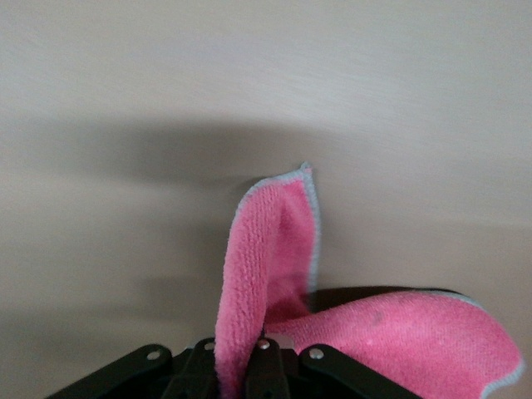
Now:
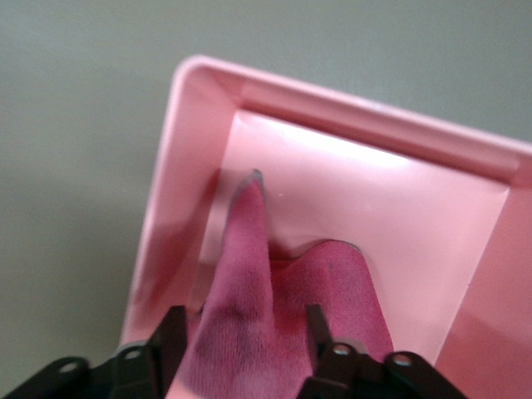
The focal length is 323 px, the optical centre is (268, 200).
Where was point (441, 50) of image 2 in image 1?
out of view
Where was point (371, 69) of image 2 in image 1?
out of view
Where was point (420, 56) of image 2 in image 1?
out of view
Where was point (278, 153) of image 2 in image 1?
out of view
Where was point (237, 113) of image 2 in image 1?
out of view
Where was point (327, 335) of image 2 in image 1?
on the gripper
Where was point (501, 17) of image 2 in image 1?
out of view
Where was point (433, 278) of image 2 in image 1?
out of view
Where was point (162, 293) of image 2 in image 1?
out of view
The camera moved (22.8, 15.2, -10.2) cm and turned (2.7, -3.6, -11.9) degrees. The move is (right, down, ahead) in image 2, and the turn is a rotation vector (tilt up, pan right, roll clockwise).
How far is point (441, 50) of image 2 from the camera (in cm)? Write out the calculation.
Match in image 1: out of view, so can't triangulate
Depth by eye ≈ 23.5 cm
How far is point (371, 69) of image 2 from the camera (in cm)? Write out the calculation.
Match in image 1: out of view, so can't triangulate
Depth by eye ≈ 24.2 cm
